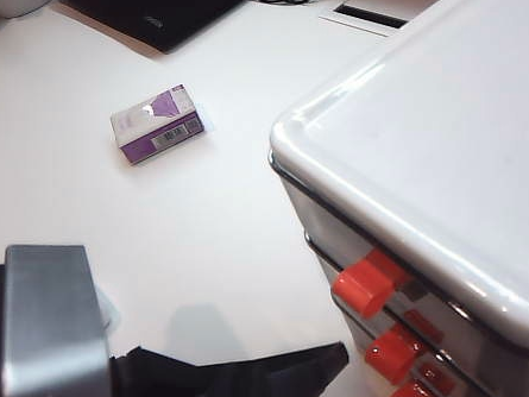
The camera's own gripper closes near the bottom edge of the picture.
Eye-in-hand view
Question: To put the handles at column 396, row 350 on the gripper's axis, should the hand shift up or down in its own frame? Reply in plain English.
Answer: In gripper coordinates, the vertical direction toward the handles at column 396, row 350 is down.

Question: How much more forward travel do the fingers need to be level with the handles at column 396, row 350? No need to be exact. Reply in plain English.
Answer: The handles at column 396, row 350 lies ahead of the gripper tips, along the gripper axis, by 9cm.

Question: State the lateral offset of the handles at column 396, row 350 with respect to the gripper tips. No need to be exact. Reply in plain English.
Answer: The arm's lateral step to align the jaws with the handles at column 396, row 350 is 5cm to the right.

